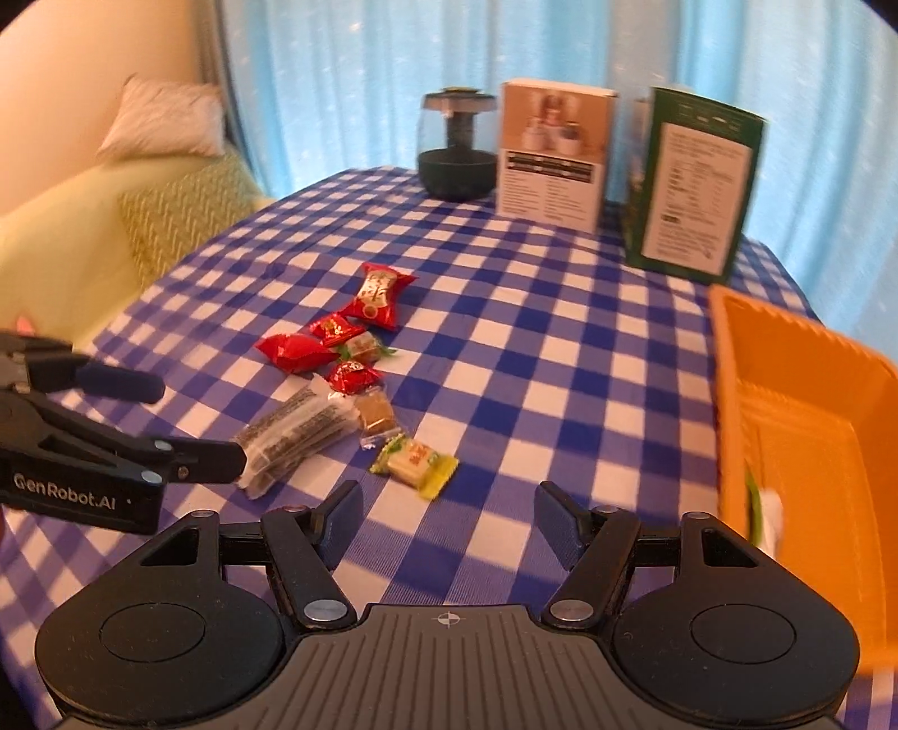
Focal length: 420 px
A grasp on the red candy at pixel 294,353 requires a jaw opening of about 1.1 in.
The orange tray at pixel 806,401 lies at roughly 10.3 in from the camera.
